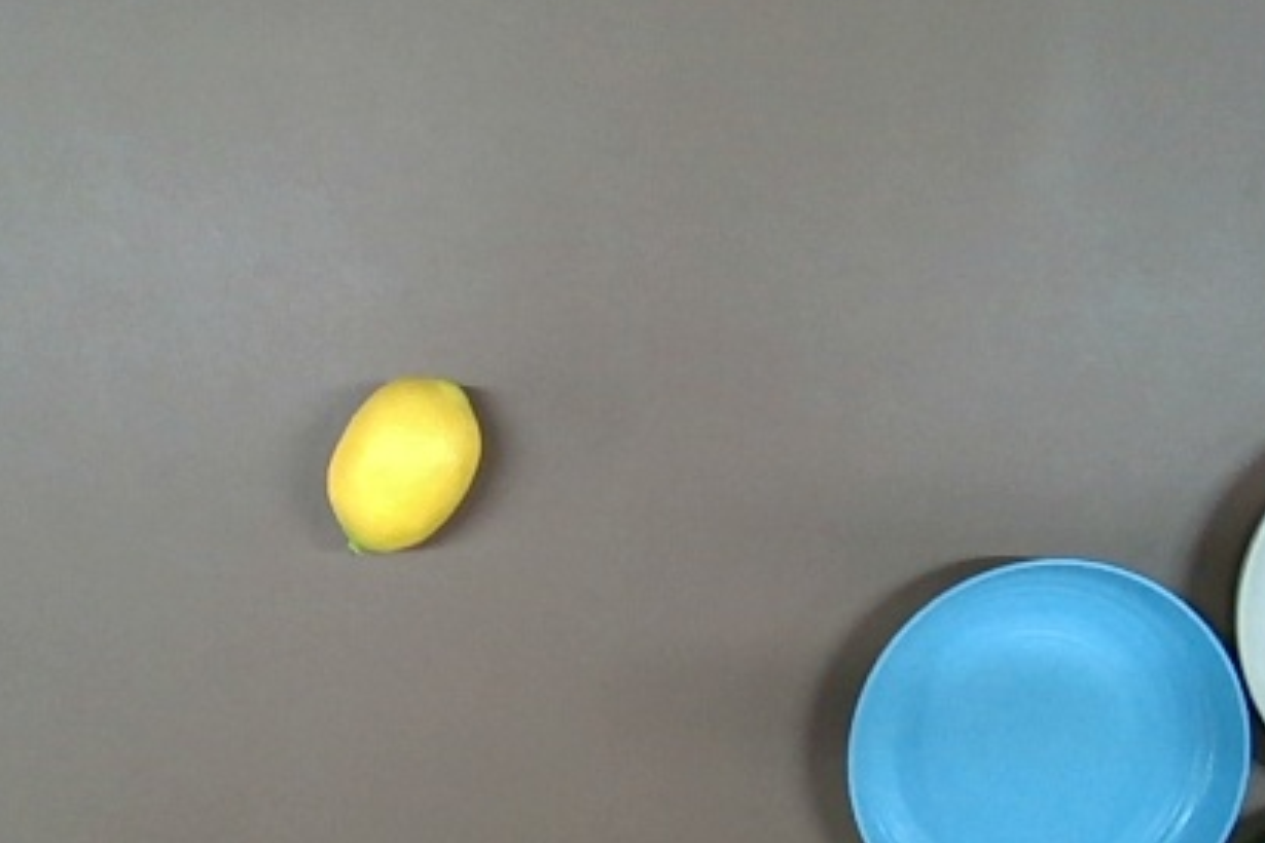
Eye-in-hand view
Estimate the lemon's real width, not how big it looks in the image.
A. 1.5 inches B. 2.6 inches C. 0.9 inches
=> B
